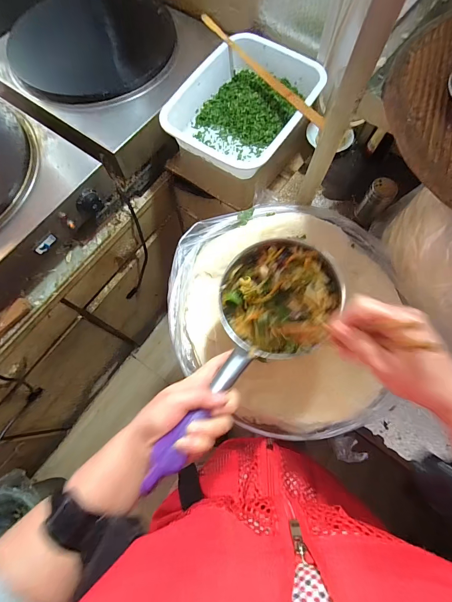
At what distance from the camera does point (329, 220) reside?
22.99 inches

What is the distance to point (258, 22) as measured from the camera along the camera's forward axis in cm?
66.7

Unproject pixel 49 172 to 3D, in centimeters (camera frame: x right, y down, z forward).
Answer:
(-36.1, -26.3, 61.7)

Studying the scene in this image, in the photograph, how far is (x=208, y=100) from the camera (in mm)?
695

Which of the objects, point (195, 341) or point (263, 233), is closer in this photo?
point (195, 341)

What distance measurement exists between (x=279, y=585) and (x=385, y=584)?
6.4 centimetres

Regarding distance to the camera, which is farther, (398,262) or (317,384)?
(398,262)

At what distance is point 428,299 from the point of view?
0.490 metres

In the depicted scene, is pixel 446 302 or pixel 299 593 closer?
pixel 299 593

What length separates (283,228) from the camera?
0.543 metres

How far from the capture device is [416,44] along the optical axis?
0.377 metres

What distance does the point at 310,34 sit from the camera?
2.083ft

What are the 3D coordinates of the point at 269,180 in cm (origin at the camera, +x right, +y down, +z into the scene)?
(10.8, -29.8, 74.6)

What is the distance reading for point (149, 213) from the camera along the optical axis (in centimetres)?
85.2

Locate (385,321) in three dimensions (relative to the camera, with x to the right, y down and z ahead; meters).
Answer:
(0.131, 0.017, 0.249)

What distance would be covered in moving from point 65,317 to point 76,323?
6.6 cm

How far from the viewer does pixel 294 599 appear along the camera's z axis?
0.588ft

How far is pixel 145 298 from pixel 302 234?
73.5 centimetres

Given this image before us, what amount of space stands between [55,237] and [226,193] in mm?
393

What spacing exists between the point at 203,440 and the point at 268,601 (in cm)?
13.2

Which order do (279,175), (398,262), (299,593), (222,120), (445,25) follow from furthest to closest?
(279,175) → (222,120) → (398,262) → (445,25) → (299,593)

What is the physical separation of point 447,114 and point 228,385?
0.391 m

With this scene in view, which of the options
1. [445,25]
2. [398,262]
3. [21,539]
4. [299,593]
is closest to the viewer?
[299,593]
